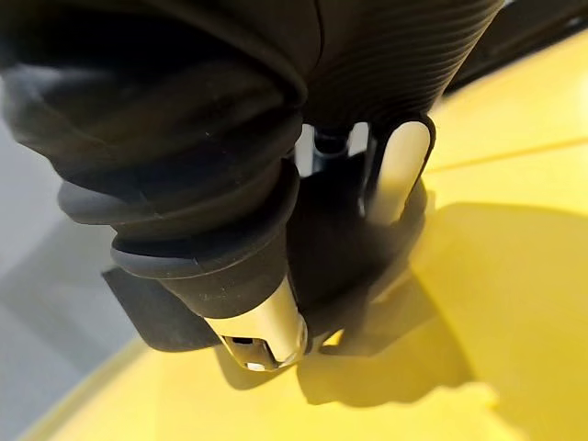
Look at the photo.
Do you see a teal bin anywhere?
No
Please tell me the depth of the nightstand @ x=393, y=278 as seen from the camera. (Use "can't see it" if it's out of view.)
can't see it
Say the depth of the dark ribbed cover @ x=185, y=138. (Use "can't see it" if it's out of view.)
5.0 cm
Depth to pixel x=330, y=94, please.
7.2 cm
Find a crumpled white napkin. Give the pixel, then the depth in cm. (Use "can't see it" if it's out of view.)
can't see it
